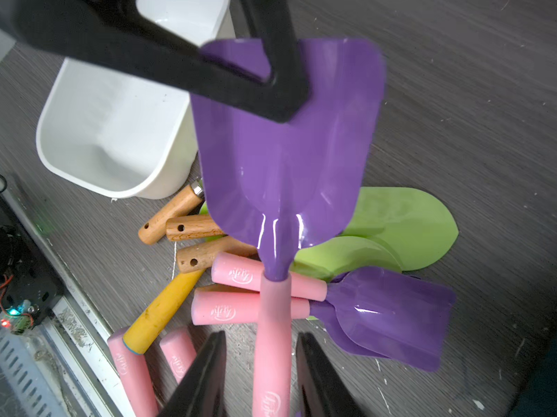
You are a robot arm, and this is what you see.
<question>Turned upside down by a half turn, would the image show the white storage box @ (106, 118) in its left half?</question>
<answer>no</answer>
<question>If an ultrasonic sensor beside the lens pinged both, which echo would return last: the purple shovel @ (287, 154) or the yellow handle @ (163, 310)?</question>
<answer>the yellow handle</answer>
<question>If a crop box centered on the purple shovel @ (287, 154) were slid until it was centered on the yellow handle @ (163, 310), would it slide left or right?</question>
<answer>left</answer>
<question>In a 1x2 grid whose cells are indexed by increasing x, which cell contains the white storage box @ (106, 118), column 0 or column 1?</question>
<answer>column 0</answer>
<question>Is the sign of range_to(the purple shovel @ (287, 154)) minus range_to(the yellow handle @ (163, 310)) positive or negative?</question>
<answer>negative</answer>
<question>Turn the image a quarter turn anticlockwise: which of the yellow handle @ (163, 310) or the purple shovel @ (287, 154) is then nearer the left-hand edge?</question>
<answer>the purple shovel</answer>
